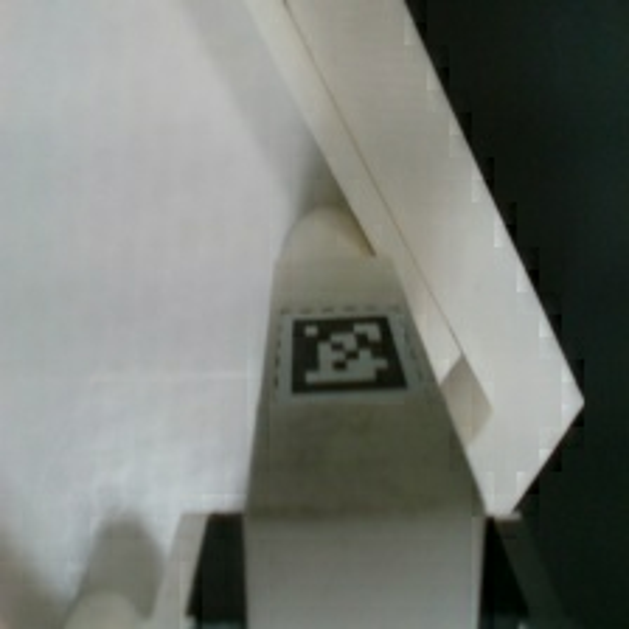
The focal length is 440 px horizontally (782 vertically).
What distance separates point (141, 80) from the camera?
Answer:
about 12.9 cm
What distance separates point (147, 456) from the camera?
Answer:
about 15.4 cm
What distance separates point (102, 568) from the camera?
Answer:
about 16.2 cm
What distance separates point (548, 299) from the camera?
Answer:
about 15.3 cm
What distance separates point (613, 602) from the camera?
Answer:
about 18.2 cm
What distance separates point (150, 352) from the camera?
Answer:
about 14.6 cm
